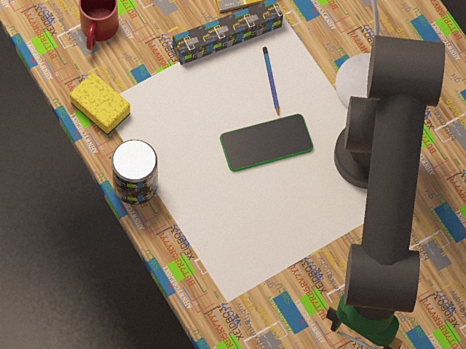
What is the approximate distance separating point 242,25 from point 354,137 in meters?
0.325

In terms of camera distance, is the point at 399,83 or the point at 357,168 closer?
the point at 399,83

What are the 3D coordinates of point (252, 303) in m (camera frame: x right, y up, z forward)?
(0.031, -0.209, 2.711)

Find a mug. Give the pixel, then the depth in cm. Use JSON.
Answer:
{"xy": [98, 19], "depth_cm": 280.2}

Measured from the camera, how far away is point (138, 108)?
9.289 feet

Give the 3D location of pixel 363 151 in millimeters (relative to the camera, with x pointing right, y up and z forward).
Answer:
(209, 37, 2684)

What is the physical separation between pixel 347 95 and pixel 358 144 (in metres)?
0.192

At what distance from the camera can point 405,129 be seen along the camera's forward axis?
230.0cm

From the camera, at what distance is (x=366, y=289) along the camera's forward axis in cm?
233.8

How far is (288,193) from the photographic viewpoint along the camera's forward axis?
2785mm

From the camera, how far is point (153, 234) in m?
2.749

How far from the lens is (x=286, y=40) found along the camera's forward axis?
289.1 cm

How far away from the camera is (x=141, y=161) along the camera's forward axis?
2.677 metres

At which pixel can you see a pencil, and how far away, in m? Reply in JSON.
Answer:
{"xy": [271, 80], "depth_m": 2.853}

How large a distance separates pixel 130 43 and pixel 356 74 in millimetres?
390

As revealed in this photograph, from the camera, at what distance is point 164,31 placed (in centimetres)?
288.8

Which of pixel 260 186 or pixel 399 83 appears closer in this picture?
pixel 399 83

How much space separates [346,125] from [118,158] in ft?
1.225
